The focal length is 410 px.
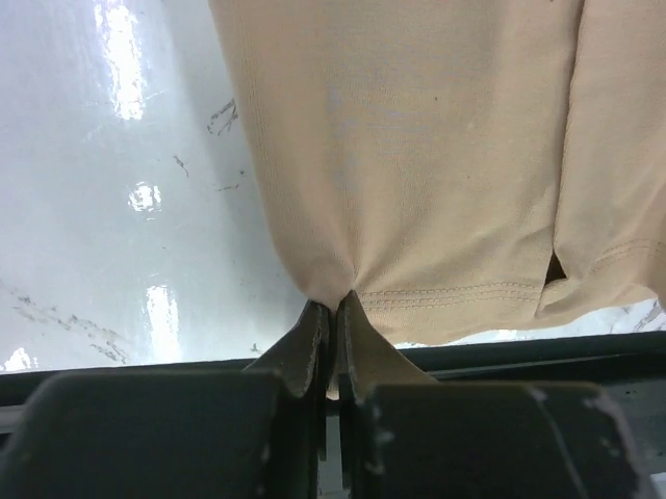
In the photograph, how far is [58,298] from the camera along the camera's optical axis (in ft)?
0.422

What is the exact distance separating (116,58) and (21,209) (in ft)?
0.166

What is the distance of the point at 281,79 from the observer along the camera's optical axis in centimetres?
10.7

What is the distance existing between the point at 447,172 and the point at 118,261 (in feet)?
0.355

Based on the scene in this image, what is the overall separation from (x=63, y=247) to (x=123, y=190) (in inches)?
1.05

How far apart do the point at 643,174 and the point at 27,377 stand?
0.761 ft

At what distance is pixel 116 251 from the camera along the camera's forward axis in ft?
0.407

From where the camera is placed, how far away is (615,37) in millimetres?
119

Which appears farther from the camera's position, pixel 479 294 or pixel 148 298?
pixel 479 294

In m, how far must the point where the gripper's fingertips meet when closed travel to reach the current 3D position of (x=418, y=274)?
0.033

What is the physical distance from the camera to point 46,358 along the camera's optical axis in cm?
14.0

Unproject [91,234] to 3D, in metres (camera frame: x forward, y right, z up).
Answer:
(0.120, -0.073, 0.005)

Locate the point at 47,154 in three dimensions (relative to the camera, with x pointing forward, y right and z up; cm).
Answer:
(10.5, -7.6, 2.5)

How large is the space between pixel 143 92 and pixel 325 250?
68 mm

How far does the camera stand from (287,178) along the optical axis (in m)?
0.120

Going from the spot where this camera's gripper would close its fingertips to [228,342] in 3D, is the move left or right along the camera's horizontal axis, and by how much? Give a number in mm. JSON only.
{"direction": "left", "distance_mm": 40}

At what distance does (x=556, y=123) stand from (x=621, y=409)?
209mm

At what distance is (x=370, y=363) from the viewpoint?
8.7 centimetres

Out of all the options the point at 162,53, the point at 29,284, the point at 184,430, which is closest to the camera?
the point at 184,430

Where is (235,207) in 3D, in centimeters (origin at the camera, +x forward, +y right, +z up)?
(12.5, -3.2, 1.3)

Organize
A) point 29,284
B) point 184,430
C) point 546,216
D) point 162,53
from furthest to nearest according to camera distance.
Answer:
point 546,216, point 29,284, point 162,53, point 184,430

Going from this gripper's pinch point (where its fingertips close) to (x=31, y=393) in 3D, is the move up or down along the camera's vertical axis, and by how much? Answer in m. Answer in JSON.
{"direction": "down", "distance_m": 0.033}

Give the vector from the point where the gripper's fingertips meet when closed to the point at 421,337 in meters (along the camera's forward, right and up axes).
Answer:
(0.018, 0.036, -0.017)

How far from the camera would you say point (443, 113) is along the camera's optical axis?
0.401ft

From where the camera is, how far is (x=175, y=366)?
6.09 inches

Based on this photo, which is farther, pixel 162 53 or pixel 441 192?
pixel 441 192
